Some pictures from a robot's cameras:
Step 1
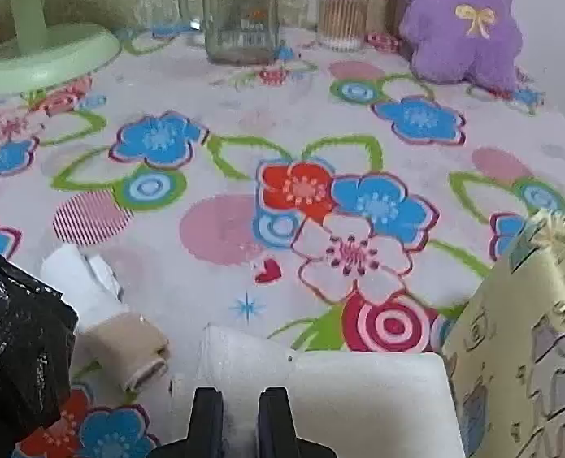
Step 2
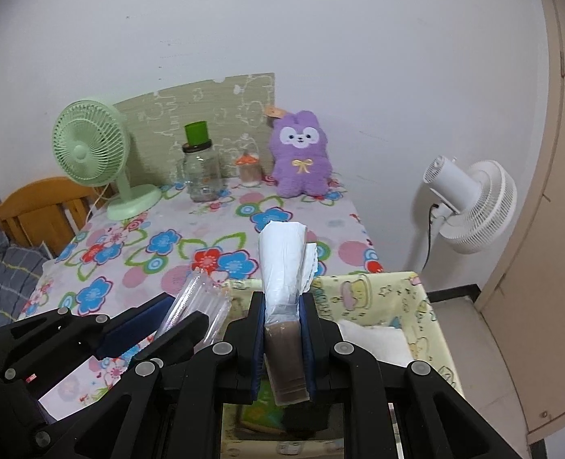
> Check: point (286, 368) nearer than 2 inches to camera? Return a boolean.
False
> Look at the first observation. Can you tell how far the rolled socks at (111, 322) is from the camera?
Approx. 8.5 inches
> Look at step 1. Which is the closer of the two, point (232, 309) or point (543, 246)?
Point (543, 246)
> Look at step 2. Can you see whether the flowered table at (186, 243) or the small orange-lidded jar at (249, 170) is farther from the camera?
The small orange-lidded jar
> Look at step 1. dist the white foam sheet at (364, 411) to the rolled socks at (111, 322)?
Approx. 5.2 inches
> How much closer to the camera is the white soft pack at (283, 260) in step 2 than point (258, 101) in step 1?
11.7 inches
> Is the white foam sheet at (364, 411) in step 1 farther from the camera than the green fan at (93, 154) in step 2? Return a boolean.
False
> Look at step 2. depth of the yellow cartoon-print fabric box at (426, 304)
Approx. 7.5 inches
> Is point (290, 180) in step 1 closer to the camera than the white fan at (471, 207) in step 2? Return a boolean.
True
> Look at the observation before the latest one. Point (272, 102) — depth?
Approx. 16.7 inches
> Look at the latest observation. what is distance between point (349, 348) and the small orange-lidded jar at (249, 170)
Approx. 22.2 inches
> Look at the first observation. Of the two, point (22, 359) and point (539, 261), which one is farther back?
Point (539, 261)
